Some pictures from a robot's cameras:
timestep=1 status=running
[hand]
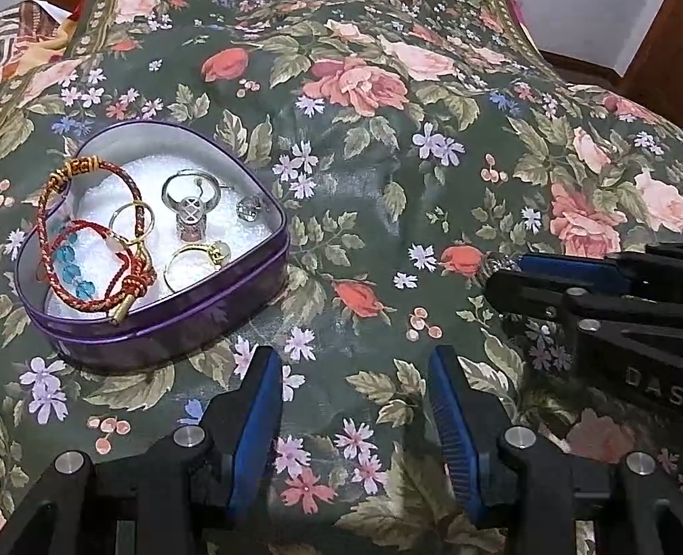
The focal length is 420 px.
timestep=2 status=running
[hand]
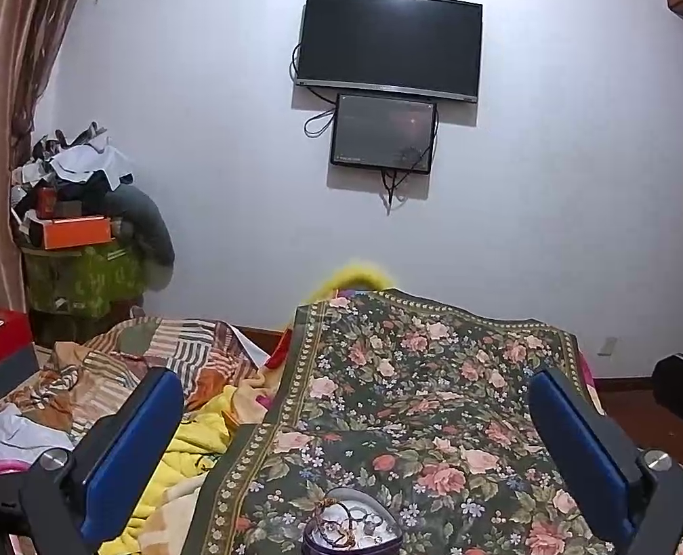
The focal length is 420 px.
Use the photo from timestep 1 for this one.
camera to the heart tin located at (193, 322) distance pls Roughly 13.1 cm.
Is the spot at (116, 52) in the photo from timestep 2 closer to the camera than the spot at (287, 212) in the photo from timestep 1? No.
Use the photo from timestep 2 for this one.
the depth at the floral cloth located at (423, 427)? Roughly 59.1 cm.
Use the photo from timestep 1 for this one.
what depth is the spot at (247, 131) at Roughly 19.8 cm.
